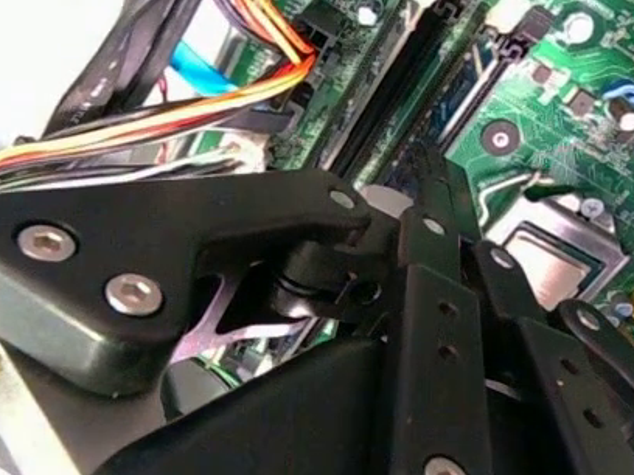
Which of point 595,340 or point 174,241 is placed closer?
point 174,241

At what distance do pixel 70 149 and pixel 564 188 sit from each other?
0.14 metres

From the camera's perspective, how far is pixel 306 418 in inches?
2.94

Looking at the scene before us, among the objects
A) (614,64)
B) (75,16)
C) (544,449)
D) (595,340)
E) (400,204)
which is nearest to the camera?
(544,449)

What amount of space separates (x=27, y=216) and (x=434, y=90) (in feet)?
0.41

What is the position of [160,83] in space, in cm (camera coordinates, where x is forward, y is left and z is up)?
(15.2, 3.7, 3.7)

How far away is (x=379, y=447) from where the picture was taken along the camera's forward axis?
6.9cm

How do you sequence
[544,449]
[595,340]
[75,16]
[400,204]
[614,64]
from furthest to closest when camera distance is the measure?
1. [75,16]
2. [614,64]
3. [400,204]
4. [595,340]
5. [544,449]

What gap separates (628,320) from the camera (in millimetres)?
211

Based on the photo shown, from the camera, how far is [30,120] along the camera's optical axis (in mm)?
223

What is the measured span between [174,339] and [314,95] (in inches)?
4.86

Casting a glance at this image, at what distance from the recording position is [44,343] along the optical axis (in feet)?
0.24

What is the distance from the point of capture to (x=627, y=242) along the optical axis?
0.20 m

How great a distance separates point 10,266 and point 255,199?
43mm

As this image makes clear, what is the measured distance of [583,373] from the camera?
3.68 inches

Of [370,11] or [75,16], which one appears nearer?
[370,11]

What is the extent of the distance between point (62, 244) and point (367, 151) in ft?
0.41

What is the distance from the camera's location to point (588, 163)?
18.5cm

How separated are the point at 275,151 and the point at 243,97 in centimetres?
5.0

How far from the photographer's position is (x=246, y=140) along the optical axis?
0.567 ft

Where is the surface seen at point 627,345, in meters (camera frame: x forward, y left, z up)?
(0.117, -0.062, -0.022)

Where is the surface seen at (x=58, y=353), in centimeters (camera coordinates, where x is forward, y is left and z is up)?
(7.4, 3.0, -1.3)
